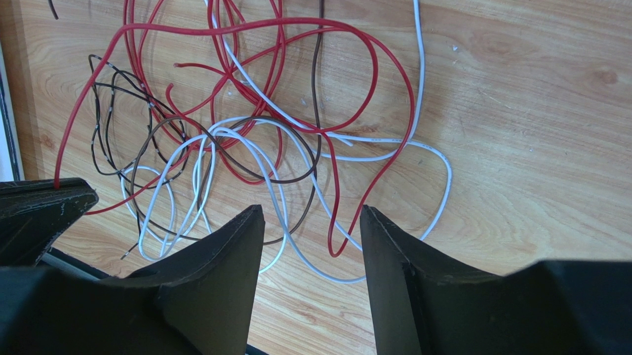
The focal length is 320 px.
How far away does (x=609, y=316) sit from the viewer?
0.101 feet

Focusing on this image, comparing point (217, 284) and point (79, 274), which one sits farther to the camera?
point (79, 274)

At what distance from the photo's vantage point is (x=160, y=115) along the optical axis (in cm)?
22.0

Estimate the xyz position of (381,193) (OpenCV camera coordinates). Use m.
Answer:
(0.041, 0.010, 0.188)

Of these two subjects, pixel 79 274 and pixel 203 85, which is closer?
pixel 203 85

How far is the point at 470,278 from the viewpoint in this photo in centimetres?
6.2

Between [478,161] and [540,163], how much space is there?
2.8 centimetres

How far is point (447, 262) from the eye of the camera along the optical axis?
80mm

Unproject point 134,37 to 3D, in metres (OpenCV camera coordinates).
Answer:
(-0.116, -0.091, 0.206)

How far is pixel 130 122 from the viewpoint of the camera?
23.0 centimetres

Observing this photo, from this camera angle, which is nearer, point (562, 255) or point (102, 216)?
point (562, 255)

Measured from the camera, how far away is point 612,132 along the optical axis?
0.144 metres

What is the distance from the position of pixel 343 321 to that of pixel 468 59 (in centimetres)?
18.6

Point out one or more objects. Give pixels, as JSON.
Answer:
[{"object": "white cable", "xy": [448, 173]}]

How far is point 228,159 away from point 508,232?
169 millimetres

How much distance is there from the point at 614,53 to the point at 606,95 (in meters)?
0.017

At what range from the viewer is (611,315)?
0.101ft

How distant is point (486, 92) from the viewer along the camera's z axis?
154mm
